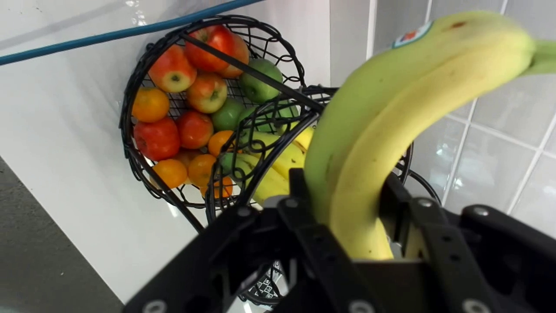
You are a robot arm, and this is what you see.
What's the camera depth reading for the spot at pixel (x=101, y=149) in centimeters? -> 48.3
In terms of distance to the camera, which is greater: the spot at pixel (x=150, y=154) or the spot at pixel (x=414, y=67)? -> spot at pixel (x=150, y=154)
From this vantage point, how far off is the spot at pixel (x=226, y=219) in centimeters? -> 11.4
